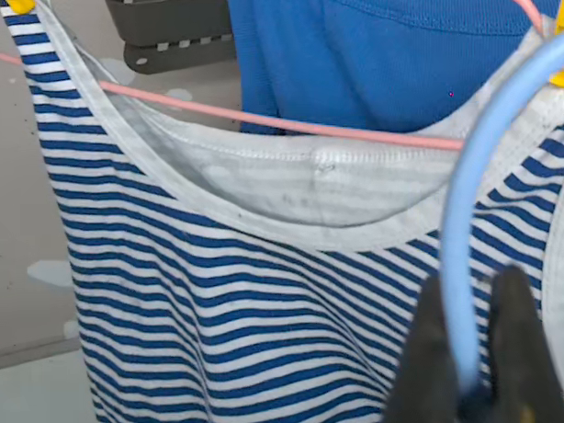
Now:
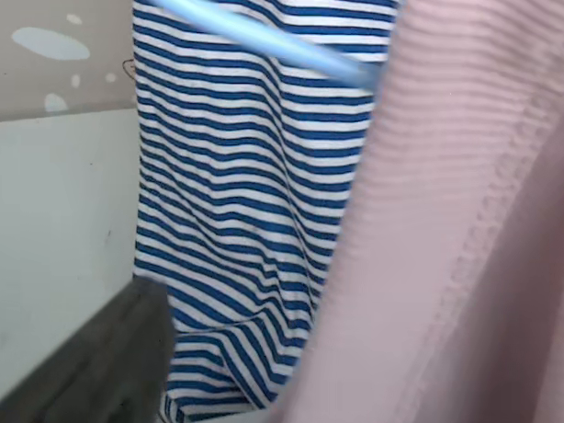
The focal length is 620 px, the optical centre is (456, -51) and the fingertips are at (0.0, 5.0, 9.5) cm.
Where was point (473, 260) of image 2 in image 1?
out of view
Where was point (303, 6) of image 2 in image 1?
[225, 351]
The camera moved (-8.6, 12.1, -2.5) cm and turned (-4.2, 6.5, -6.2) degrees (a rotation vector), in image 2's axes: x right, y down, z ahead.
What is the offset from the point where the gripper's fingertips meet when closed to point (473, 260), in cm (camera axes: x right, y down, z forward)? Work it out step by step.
Same point in image 1: out of view, so can't triangulate
Depth ≈ 8.6 cm
Right of the camera ≈ 0.2 cm
Down from the camera ≈ 4.0 cm
Offset = (right, down, depth) - fingertips = (0.2, 4.0, 8.6) - (0.0, 5.0, 9.5) = (0.2, -1.0, -0.9) cm
If I closed now, would that point be between the fingertips? maybe
